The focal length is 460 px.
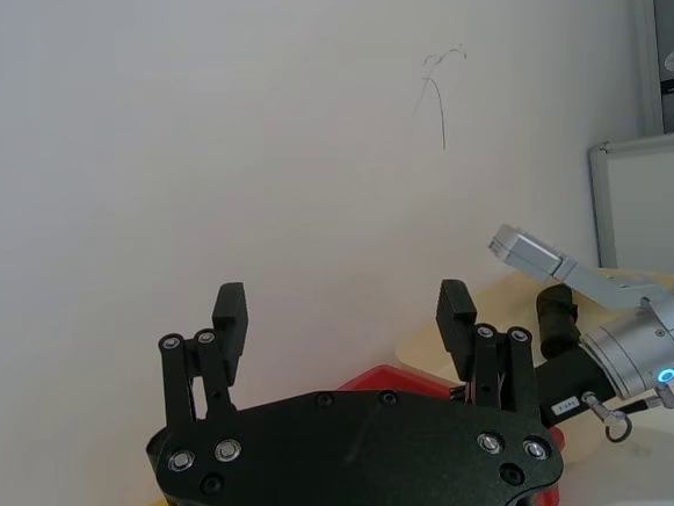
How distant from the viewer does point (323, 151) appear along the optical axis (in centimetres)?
58.1

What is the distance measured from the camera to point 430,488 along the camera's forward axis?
0.093 metres

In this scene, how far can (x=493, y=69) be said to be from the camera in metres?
0.764

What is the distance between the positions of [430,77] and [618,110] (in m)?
0.593

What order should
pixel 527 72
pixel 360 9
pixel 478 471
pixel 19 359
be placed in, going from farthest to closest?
1. pixel 527 72
2. pixel 360 9
3. pixel 19 359
4. pixel 478 471

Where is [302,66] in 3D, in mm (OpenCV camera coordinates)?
(-42, -227, 557)

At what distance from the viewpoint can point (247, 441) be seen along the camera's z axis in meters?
0.103

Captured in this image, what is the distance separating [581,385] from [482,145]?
0.486 meters

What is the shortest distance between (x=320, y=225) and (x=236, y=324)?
17.00 inches

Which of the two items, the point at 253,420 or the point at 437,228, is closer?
the point at 253,420

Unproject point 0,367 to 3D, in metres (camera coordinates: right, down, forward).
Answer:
(-0.297, 0.101, 0.401)

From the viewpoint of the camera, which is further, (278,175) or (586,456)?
(278,175)

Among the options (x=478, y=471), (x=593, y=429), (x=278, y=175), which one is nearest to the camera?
(x=478, y=471)

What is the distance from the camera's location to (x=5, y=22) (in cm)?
38.5

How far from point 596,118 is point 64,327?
1031 mm

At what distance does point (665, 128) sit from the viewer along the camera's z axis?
1074 millimetres

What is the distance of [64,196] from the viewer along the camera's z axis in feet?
1.378

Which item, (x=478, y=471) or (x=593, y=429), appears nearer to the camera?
(x=478, y=471)

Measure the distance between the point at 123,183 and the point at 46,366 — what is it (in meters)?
0.185

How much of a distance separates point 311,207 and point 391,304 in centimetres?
19.2

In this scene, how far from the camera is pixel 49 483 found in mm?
428

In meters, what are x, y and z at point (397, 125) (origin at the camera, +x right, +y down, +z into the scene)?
(0.086, -0.181, 0.653)

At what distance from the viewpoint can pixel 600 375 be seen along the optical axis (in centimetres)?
36.5
